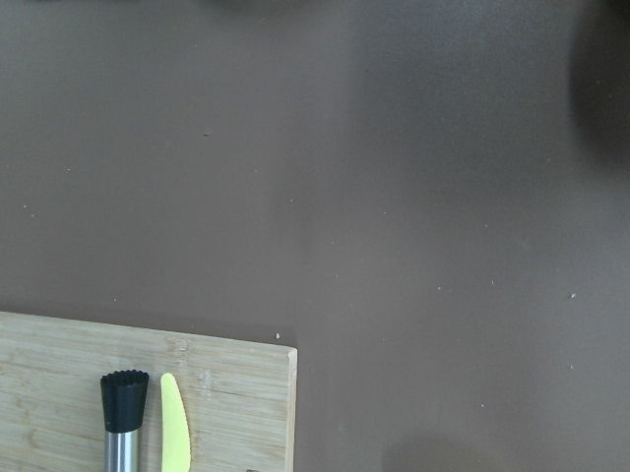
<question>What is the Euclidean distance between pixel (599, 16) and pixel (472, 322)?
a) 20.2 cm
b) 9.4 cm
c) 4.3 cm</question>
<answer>a) 20.2 cm</answer>
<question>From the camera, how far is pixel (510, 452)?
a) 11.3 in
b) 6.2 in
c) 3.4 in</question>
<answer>a) 11.3 in</answer>
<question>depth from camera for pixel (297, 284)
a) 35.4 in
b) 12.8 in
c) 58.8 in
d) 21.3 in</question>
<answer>b) 12.8 in</answer>
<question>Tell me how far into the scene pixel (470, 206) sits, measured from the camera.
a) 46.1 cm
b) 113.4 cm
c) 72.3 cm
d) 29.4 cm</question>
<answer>d) 29.4 cm</answer>
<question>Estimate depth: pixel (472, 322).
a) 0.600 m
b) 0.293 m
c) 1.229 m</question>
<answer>b) 0.293 m</answer>
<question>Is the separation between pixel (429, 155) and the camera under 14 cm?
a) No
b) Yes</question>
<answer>a) No</answer>
